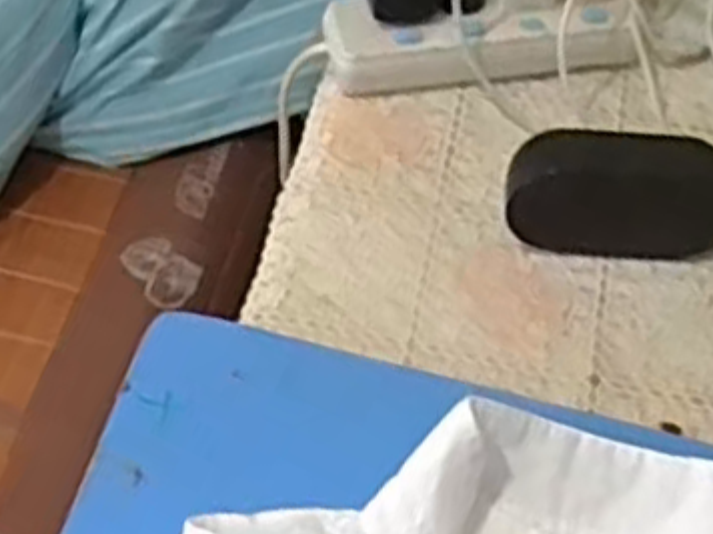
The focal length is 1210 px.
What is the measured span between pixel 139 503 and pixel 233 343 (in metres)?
0.108

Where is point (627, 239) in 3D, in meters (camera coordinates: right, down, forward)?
(0.165, -0.017, 0.746)

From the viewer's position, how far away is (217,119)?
1.205 metres

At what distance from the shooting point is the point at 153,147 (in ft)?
3.955

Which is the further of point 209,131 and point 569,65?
point 209,131

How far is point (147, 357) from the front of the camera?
0.674 m

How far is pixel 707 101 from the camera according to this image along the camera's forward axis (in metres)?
0.847

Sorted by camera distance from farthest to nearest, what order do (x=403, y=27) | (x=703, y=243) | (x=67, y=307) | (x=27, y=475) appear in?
(x=67, y=307)
(x=27, y=475)
(x=403, y=27)
(x=703, y=243)

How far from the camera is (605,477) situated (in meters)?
0.643

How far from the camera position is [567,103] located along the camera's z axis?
0.834 m

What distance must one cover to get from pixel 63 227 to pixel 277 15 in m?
0.298

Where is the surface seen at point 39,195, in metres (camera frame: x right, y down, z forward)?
(-0.313, -0.071, 1.186)

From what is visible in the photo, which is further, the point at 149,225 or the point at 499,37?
the point at 149,225

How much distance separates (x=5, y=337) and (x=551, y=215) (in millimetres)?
575

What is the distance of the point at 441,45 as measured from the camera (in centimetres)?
80.2

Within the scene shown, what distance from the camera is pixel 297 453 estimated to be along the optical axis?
67.2 cm

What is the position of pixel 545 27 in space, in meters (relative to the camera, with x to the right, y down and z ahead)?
(0.126, -0.161, 0.826)

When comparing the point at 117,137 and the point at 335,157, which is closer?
the point at 335,157

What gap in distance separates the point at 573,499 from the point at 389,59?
31.9cm

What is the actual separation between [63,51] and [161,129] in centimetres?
12.0

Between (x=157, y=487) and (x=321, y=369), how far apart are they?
11.9cm

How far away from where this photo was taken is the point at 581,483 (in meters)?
0.640

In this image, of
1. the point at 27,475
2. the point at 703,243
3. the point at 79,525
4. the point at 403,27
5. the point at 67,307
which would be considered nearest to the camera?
the point at 79,525
